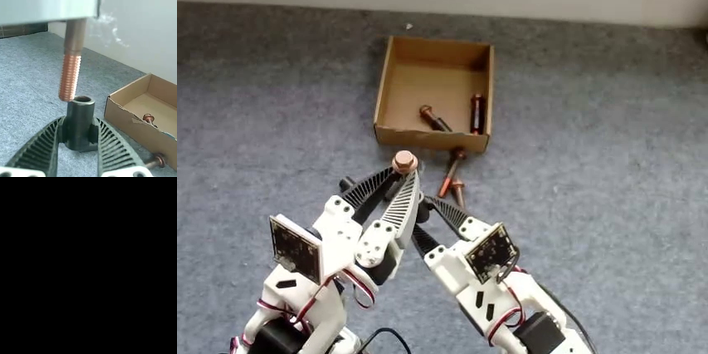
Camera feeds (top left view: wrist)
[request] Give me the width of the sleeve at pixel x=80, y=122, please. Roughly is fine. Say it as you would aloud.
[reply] twenty-one millimetres
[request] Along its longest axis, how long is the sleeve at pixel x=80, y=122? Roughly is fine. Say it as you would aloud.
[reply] thirty-eight millimetres
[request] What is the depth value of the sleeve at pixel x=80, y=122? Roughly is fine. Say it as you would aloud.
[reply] one hundred eight millimetres
